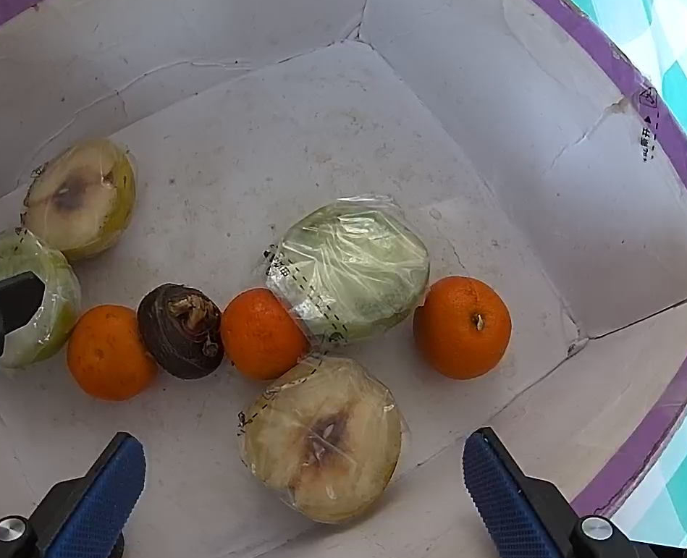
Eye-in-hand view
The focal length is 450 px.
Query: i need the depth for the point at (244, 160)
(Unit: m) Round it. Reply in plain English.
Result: 0.23 meters, roughly.
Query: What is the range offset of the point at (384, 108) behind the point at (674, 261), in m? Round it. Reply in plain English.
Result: Looks like 0.10 meters.
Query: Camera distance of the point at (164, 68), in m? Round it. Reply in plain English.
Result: The depth is 0.22 meters.
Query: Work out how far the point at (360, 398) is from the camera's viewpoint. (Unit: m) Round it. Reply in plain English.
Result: Maybe 0.17 meters.
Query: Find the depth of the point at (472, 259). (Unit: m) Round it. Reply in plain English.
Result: Estimated at 0.23 meters.
